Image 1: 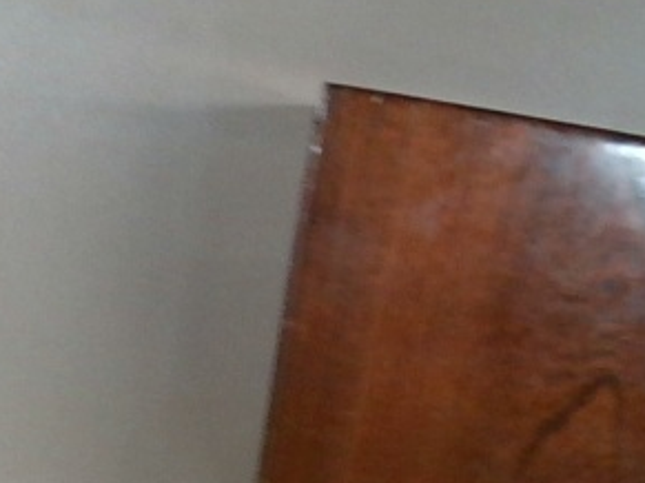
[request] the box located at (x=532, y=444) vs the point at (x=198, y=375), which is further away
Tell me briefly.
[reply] Looks like the point at (x=198, y=375).
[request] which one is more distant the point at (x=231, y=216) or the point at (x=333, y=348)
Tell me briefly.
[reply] The point at (x=231, y=216) is farther.
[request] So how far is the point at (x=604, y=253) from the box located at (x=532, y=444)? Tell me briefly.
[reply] 0.098 m
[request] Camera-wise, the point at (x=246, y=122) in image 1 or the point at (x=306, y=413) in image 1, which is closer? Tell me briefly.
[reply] The point at (x=306, y=413) in image 1 is the nearer one.
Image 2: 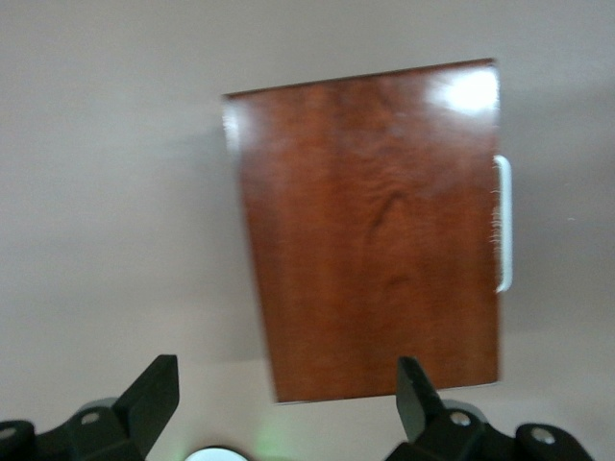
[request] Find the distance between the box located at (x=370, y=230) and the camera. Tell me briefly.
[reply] That's 0.381 m.
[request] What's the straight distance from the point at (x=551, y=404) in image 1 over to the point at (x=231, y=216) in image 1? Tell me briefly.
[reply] Close to 0.283 m.
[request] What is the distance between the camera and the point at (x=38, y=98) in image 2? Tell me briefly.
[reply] Around 0.575 m.
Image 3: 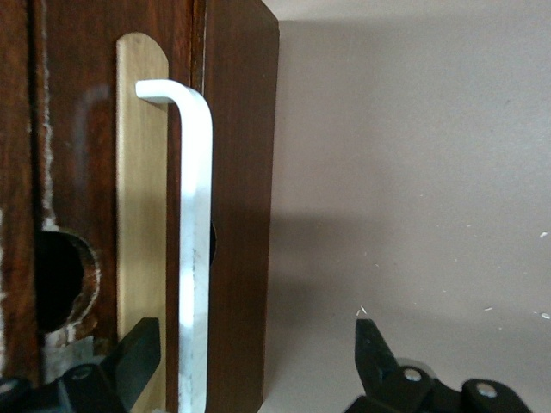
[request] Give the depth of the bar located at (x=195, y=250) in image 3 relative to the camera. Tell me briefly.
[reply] That's 0.142 m.
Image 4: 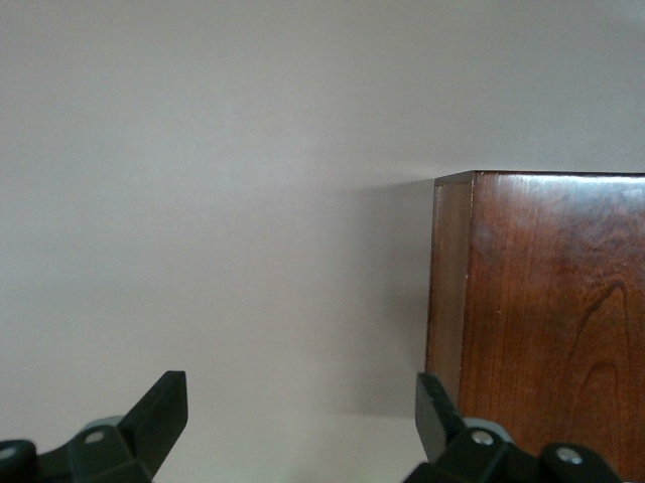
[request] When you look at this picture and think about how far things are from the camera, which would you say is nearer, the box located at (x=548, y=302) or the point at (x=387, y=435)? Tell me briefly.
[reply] Going with the box located at (x=548, y=302).
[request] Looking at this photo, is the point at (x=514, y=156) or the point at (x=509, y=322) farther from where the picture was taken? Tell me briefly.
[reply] The point at (x=514, y=156) is farther.
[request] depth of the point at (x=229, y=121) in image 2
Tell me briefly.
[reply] It's 0.365 m away.
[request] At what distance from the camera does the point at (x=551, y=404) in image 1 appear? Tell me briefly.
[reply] Estimated at 0.412 m.
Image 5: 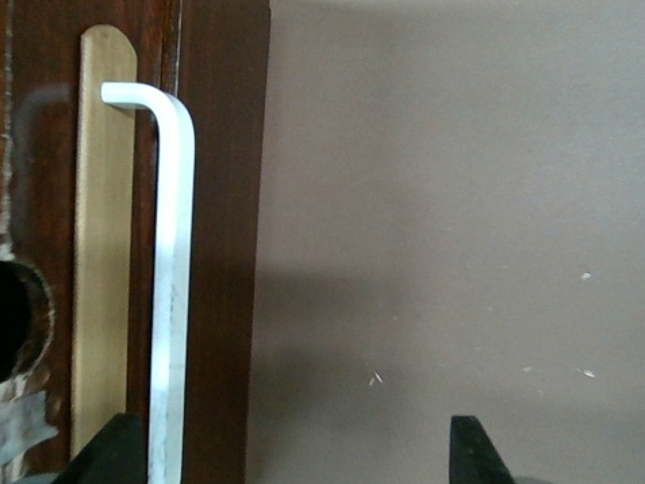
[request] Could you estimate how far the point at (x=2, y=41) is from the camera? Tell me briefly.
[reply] Estimated at 0.151 m.
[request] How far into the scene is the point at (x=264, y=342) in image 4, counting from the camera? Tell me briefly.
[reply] The depth is 0.677 m.
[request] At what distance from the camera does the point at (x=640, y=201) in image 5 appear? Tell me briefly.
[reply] About 0.277 m from the camera.
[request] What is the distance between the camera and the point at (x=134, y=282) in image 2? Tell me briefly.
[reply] Roughly 0.634 m from the viewpoint.
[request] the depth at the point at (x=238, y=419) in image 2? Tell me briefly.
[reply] Estimated at 0.685 m.
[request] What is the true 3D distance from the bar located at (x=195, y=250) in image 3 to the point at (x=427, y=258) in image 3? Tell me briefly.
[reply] Approximately 0.181 m.
